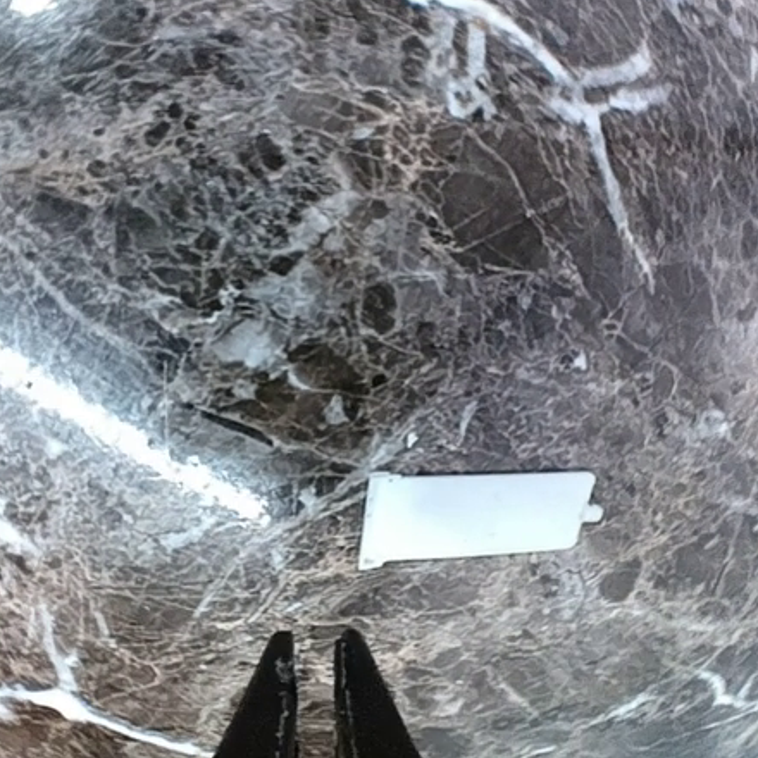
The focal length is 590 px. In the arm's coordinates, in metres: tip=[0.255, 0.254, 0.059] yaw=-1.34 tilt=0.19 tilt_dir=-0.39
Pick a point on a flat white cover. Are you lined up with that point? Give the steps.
Flat white cover: at (476, 517)
Spot straight below the gripper: (294, 518)
Error right in the picture ≈ 0.045 m
Error up in the picture ≈ -0.003 m
Picture right, in the arm's axes = (cos(yaw), sin(yaw)) = (cos(-1.34), sin(-1.34)) = (0.229, -0.973)
Picture up, in the arm's axes = (-sin(yaw), cos(yaw)) = (0.973, 0.229)
Move = error right × picture right + error up × picture up = 0.045 × (0.229, -0.973) + (-0.003) × (0.973, 0.229) = (0.007, -0.044) m
New position = tip + move = (0.255, 0.254) + (0.007, -0.044) = (0.262, 0.210) m
Length of the move = √(0.007² + (-0.044)²) = 0.045 m
Lined up (within 0.02 m)? 0.045 ≥ 0.02, so no
